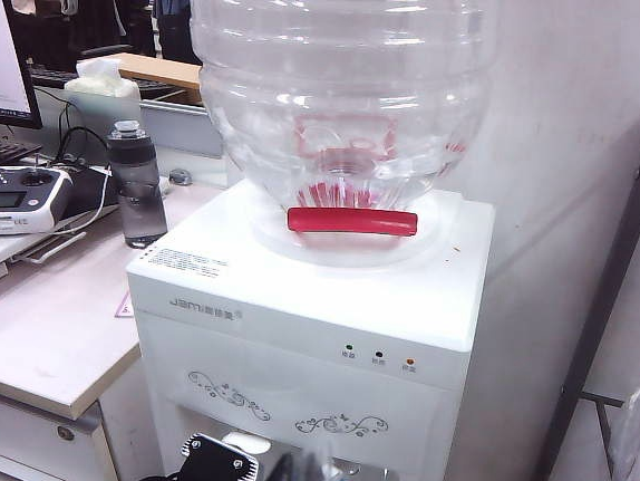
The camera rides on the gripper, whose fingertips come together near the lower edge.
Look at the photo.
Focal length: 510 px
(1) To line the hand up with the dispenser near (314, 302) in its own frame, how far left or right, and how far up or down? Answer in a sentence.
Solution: The sideways and vertical offset from the gripper's axis to the dispenser near (314, 302) is 1.8 centimetres left and 15.3 centimetres down.
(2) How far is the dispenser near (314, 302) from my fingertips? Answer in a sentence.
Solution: The distance from the fingertips to the dispenser near (314, 302) is 30.6 centimetres.
